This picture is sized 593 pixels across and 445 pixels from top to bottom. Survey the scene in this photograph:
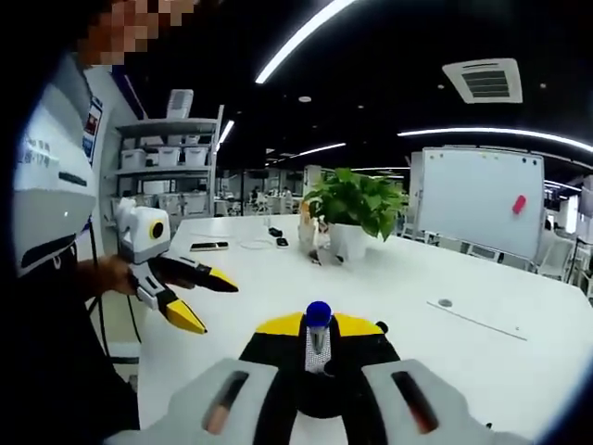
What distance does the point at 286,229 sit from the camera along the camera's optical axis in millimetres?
1204

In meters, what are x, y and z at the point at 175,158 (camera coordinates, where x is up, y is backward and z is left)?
(0.822, -1.884, 1.672)

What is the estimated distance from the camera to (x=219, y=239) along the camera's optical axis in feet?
2.974

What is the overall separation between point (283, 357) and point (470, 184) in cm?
138.1

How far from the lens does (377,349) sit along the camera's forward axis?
0.212 ft

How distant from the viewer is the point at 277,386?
4.7cm

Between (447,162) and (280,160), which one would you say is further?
(280,160)

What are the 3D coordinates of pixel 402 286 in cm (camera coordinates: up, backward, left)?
(-17.2, -49.5, -26.1)

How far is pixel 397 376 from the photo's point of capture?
46 mm

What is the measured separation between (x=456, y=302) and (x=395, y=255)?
41.3cm

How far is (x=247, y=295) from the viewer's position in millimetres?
432

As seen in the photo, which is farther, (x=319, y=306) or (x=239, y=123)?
(x=239, y=123)

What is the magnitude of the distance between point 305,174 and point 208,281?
524.9 cm

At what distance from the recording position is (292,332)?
0.083m

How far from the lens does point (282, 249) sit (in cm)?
80.3

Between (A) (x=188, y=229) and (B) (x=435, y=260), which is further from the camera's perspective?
(A) (x=188, y=229)

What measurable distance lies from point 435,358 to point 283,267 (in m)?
0.507
